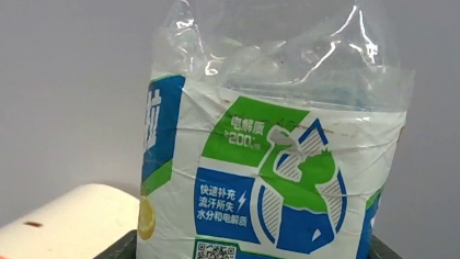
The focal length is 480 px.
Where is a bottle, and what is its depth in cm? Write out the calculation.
Position in the image: (282, 86)
Edge pixels: (142, 168), (382, 185)
Apparent size = sqrt((382 - 142)**2 + (185 - 168)**2) = 241 px
Actual size ~ 5.7 cm
Depth = focal length * actual size / apparent size = 480 * 5.7 / 241 = 11.4 cm
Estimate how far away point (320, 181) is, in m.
0.107
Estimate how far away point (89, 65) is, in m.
0.505
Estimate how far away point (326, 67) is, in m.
0.110
